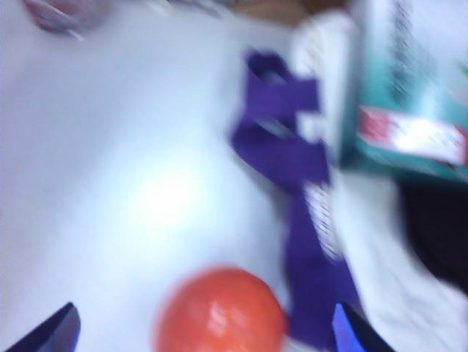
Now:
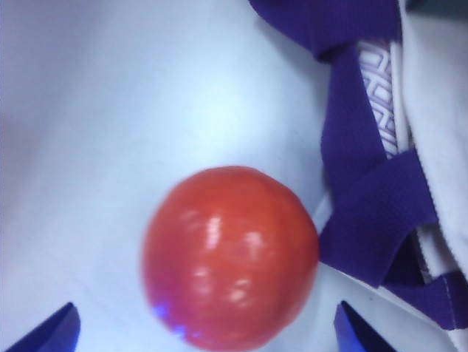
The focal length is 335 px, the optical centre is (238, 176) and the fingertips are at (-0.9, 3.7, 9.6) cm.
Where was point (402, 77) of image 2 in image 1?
[337, 210]
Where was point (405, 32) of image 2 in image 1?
[337, 181]
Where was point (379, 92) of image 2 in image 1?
[323, 218]
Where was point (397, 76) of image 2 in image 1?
[334, 210]
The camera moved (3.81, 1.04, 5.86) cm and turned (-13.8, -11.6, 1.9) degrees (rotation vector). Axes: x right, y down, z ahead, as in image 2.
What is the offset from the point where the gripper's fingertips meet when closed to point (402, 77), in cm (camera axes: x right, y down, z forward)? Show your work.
In image 1: (337, 210)
Lens distortion: small
Without the rotation = (337, 210) rotated by (13.8, 11.6, -1.9) degrees = (418, 123)
Shift in y = 123 − 77 = 46 px
Pixels from centre = 123 − 176 = -53 px
Depth = (focal length × move down − pixels from centre × move ahead) / shift = (335 × 1.04 − (-53) × 5.86) / 46 = (348.4 − (-310.58)) / 46 = 658.98 / 46 = 14.3 cm
Right of the camera = (x − centre x) × depth / focal length = (402 − 238) × 14.3 / 335 = 7.0 cm
Down from the camera = (y − centre y) × depth / focal length = (77 − 176) × 14.3 / 335 = -4.2 cm
From the fingertips = (right, down, depth) − fingertips = (7.0, -4.2, 14.3) − (-0.9, 3.7, 9.6) = (7.9, -7.9, 4.7) cm
Would the fingertips close on that exact spot? no
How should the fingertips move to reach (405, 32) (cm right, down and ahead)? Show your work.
In image 1: (337, 181)
Lens distortion: small
Without the rotation = (337, 181) rotated by (13.8, 11.6, -1.9) degrees = (420, 91)
Shift in y = 91 − 32 = 59 px
Pixels from centre = 91 − 176 = -85 px
Depth = (focal length × move down − pixels from centre × move ahead) / shift = (335 × 1.04 − (-85) × 5.86) / 59 = (348.4 − (-498.1)) / 59 = 846.5 / 59 = 14.3 cm
Right of the camera = (x − centre x) × depth / focal length = (405 − 238) × 14.3 / 335 = 7.1 cm
Down from the camera = (y − centre y) × depth / focal length = (32 − 176) × 14.3 / 335 = -6.1 cm
From the fingertips = (right, down, depth) − fingertips = (7.1, -6.1, 14.3) − (-0.9, 3.7, 9.6) = (8.0, -9.8, 4.7) cm
Would the fingertips close on that exact spot? no
